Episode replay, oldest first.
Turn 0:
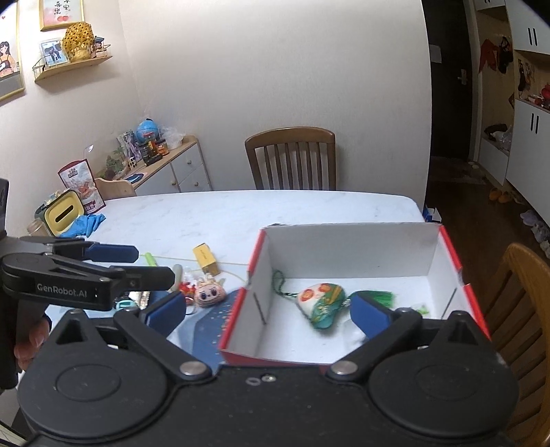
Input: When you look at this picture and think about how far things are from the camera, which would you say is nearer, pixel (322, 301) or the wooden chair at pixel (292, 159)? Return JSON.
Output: {"value": "pixel (322, 301)"}
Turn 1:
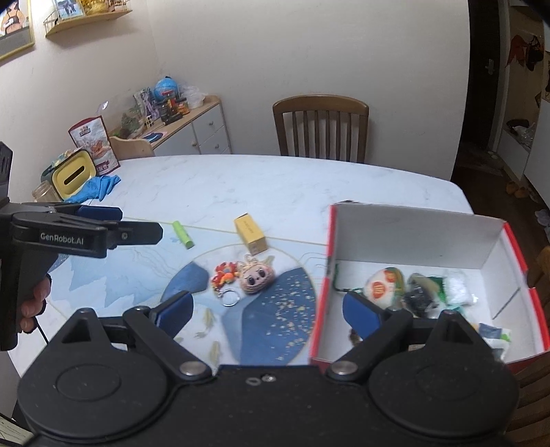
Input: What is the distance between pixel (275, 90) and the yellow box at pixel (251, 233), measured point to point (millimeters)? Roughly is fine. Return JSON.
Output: {"value_mm": 1021}
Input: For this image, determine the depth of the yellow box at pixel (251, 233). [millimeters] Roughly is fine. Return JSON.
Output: {"value_mm": 424}
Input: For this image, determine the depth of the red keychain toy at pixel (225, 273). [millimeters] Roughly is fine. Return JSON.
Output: {"value_mm": 394}
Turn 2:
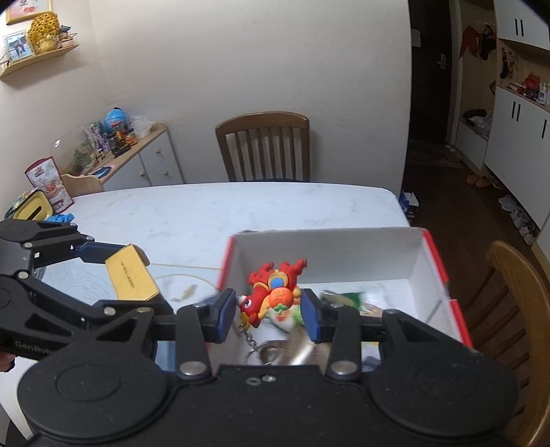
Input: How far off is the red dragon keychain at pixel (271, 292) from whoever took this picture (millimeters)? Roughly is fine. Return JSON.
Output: {"value_mm": 139}
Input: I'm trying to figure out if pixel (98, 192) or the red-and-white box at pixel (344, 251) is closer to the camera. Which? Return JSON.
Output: {"value": "red-and-white box at pixel (344, 251)"}
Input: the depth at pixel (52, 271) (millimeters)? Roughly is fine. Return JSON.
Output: {"value_mm": 516}
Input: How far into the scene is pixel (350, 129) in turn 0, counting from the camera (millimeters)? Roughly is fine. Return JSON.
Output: {"value_mm": 1163}
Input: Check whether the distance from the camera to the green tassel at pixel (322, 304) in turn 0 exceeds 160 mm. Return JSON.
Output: {"value": true}
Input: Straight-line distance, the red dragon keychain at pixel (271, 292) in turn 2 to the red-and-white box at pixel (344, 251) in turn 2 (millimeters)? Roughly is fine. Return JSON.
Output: {"value_mm": 242}
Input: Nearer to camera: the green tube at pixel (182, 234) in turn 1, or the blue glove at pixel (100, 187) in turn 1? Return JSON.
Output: {"value": "green tube"}
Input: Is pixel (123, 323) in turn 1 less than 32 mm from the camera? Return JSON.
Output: {"value": false}
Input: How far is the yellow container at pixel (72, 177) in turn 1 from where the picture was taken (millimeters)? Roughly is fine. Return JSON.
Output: {"value_mm": 679}
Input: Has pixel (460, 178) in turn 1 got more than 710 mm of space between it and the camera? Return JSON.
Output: {"value": true}
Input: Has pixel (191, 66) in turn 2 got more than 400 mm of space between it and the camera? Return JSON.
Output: {"value": true}
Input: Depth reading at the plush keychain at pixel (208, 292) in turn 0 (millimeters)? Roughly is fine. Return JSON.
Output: {"value_mm": 414}
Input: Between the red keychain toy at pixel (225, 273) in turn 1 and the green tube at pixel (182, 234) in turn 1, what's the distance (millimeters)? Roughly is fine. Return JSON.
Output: {"value_mm": 139}
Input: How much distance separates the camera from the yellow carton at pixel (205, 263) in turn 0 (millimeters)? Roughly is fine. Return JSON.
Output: {"value_mm": 467}
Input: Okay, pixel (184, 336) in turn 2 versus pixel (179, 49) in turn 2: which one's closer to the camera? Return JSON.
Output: {"value": "pixel (184, 336) in turn 2"}
